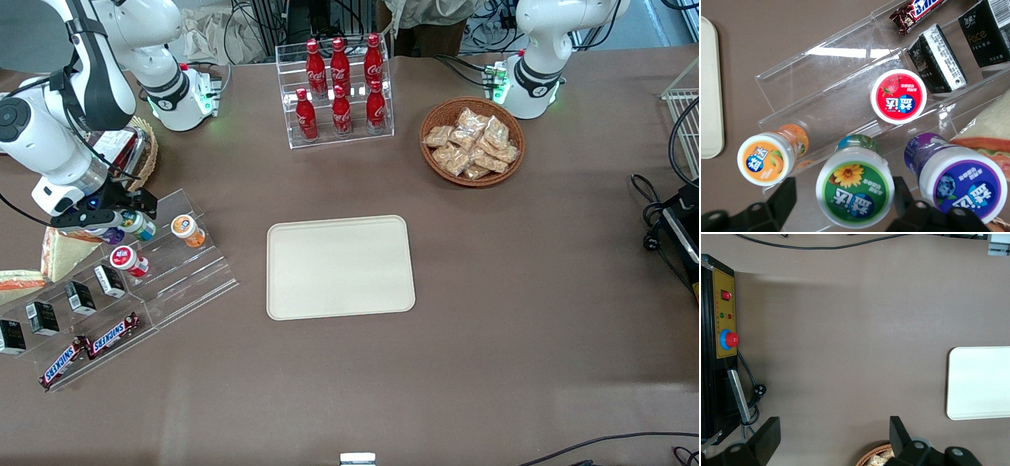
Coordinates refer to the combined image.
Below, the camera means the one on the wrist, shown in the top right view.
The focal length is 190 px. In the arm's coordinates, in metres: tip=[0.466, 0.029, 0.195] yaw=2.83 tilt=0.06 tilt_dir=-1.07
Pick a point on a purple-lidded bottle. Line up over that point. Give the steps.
Purple-lidded bottle: at (961, 179)
Where the gripper would land: (845, 180)
Offset right in the picture ≈ 0.081 m
Offset up in the picture ≈ 0.012 m
Picture right, in the arm's axes = (cos(yaw), sin(yaw)) = (cos(2.83), sin(2.83)) = (-0.952, 0.307)
Picture up, in the arm's axes = (-sin(yaw), cos(yaw)) = (-0.307, -0.952)
Move = offset right · picture right + offset up · picture up = 0.081 · (-0.952, 0.307) + 0.012 · (-0.307, -0.952) = (-0.081, 0.013) m
Target = tip + move = (0.466, 0.029) + (-0.081, 0.013) = (0.385, 0.042) m
Length of the move = √((-0.081)² + 0.013²) = 0.082 m
Lined up before the move (within 0.02 m)? 0.082 ≥ 0.02, so no
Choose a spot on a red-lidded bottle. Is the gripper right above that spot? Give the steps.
Red-lidded bottle: at (898, 96)
Where the gripper would land: (845, 180)
Offset right in the picture ≈ 0.050 m
Offset up in the picture ≈ 0.070 m
Picture right, in the arm's axes = (cos(yaw), sin(yaw)) = (cos(2.83), sin(2.83)) = (-0.952, 0.307)
Picture up, in the arm's axes = (-sin(yaw), cos(yaw)) = (-0.307, -0.952)
Move = offset right · picture right + offset up · picture up = 0.050 · (-0.952, 0.307) + 0.070 · (-0.307, -0.952) = (-0.069, -0.051) m
Target = tip + move = (0.466, 0.029) + (-0.069, -0.051) = (0.397, -0.022) m
Length of the move = √((-0.069)² + (-0.051)²) = 0.086 m
Lined up (within 0.02 m)? 0.086 ≥ 0.02, so no
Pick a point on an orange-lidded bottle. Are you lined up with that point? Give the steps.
Orange-lidded bottle: at (766, 158)
Where the gripper would land: (845, 180)
Offset right in the picture ≈ -0.084 m
Offset up in the picture ≈ 0.010 m
Picture right, in the arm's axes = (cos(yaw), sin(yaw)) = (cos(2.83), sin(2.83)) = (-0.952, 0.307)
Picture up, in the arm's axes = (-sin(yaw), cos(yaw)) = (-0.307, -0.952)
Move = offset right · picture right + offset up · picture up = -0.084 · (-0.952, 0.307) + 0.010 · (-0.307, -0.952) = (0.077, -0.035) m
Target = tip + move = (0.466, 0.029) + (0.077, -0.035) = (0.543, -0.006) m
Length of the move = √(0.077² + (-0.035)²) = 0.085 m
Lined up (within 0.02 m)? 0.085 ≥ 0.02, so no
